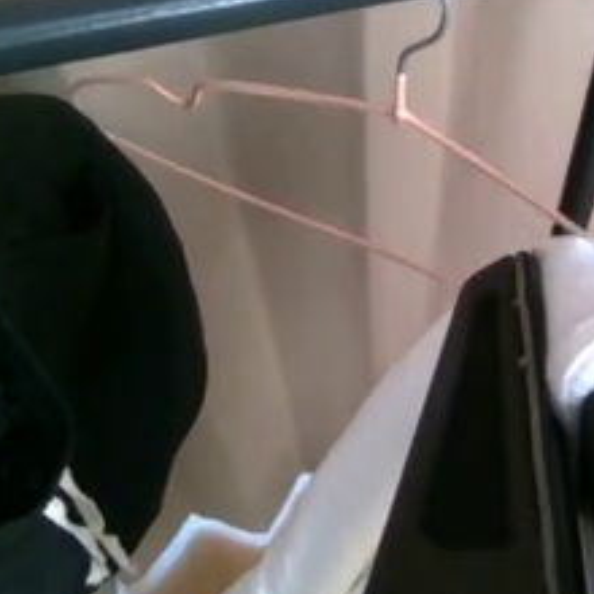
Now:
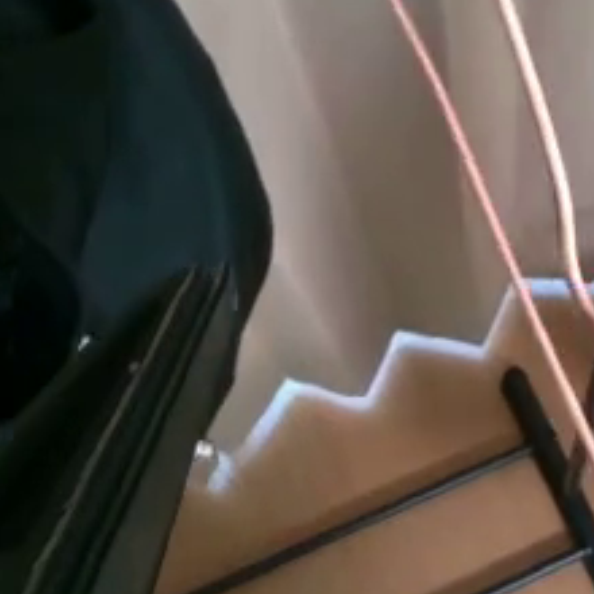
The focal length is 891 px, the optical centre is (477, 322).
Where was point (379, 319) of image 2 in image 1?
[287, 461]
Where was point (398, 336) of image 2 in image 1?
[303, 477]
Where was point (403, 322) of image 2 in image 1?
[308, 464]
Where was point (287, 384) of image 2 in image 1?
[192, 520]
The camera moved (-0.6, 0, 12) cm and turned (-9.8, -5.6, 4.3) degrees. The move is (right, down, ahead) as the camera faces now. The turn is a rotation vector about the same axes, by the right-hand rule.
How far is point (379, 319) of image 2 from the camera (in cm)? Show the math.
In image 1: (287, 461)
Lens distortion: small
With the camera's turn undone = (287, 461) rotated by (9.8, 5.6, -4.3) degrees = (383, 317)
Disparity in x = 383 − 379 = 4 px, too small to triangulate
Depth ≈ 130.7 cm
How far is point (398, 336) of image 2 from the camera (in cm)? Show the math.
In image 1: (303, 477)
Lens distortion: small
With the camera's turn undone = (303, 477) rotated by (9.8, 5.6, -4.3) degrees = (400, 331)
Disparity in y = 331 − 336 = -5 px, too small to triangulate
Depth ≈ 144.1 cm
